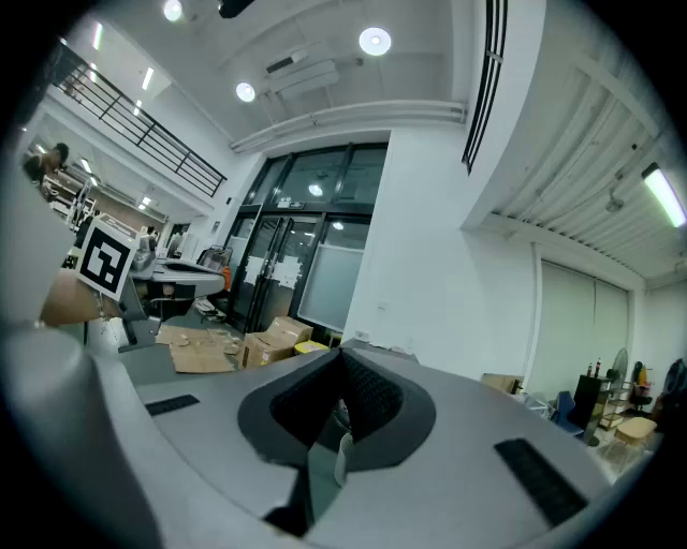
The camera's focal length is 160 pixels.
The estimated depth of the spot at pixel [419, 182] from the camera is 2.1 m.
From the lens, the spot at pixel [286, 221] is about 3.0 m away.
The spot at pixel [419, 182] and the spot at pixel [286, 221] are 2.5 m apart.
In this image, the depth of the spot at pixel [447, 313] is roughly 1.6 m.
